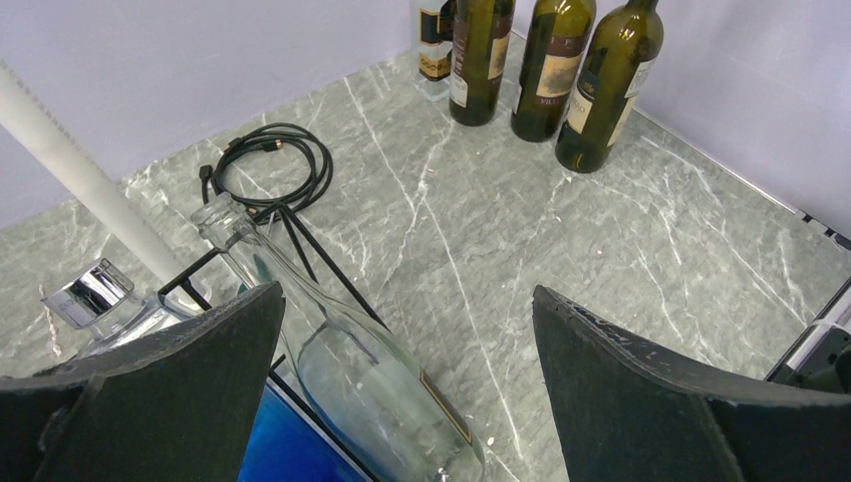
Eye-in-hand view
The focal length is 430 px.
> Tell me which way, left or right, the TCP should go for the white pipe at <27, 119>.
left
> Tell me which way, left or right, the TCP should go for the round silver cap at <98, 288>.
left
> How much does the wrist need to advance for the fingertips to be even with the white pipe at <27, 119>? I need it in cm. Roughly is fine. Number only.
13
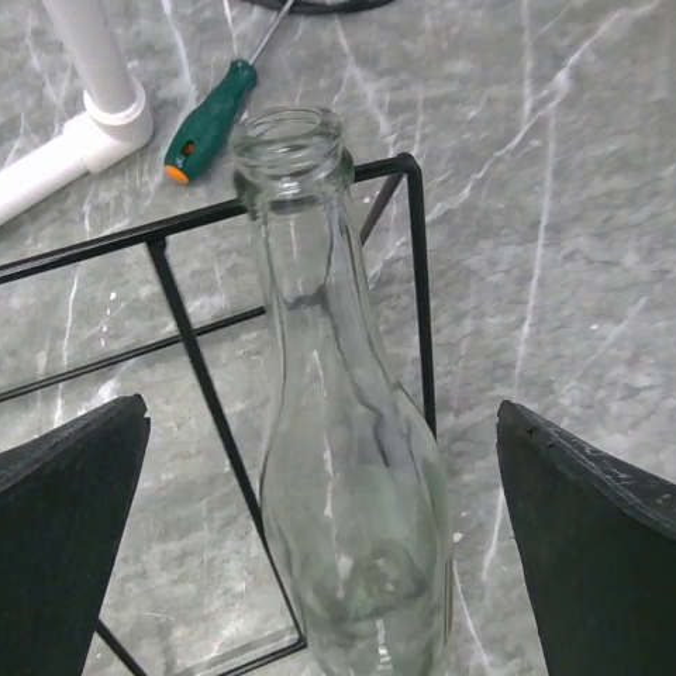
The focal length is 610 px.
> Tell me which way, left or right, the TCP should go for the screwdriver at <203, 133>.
left
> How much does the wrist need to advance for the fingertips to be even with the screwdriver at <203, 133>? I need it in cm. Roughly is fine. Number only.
25
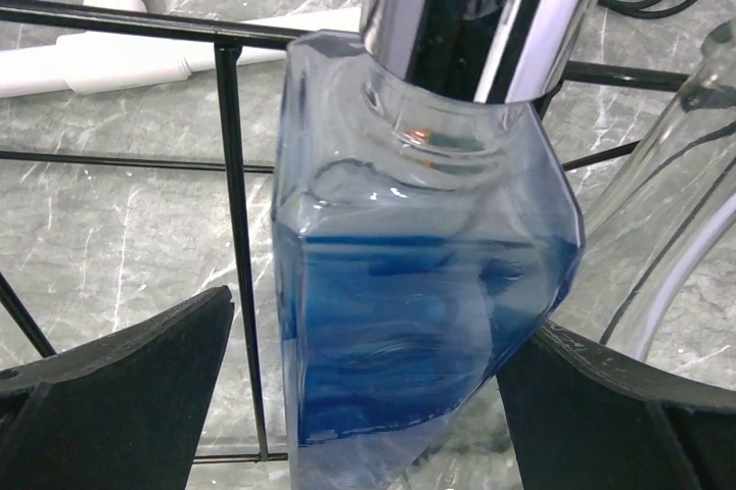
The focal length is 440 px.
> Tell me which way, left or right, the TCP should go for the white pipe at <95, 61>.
left
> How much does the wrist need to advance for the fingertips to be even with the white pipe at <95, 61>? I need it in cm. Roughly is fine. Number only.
17
